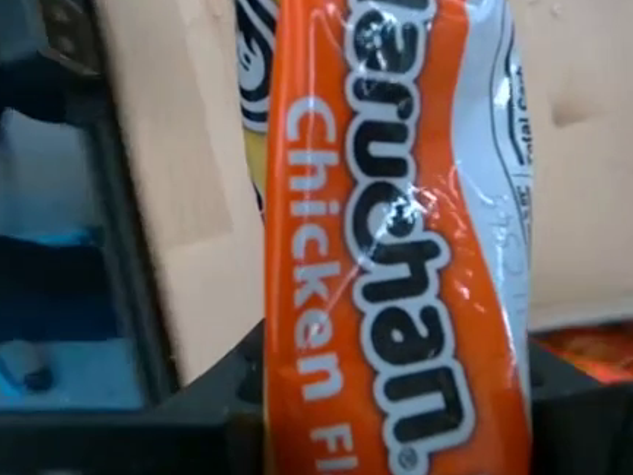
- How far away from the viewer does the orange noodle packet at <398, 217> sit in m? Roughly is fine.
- 0.06 m
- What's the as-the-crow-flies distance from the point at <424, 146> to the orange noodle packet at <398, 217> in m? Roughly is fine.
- 0.01 m
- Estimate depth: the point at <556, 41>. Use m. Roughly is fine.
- 0.25 m
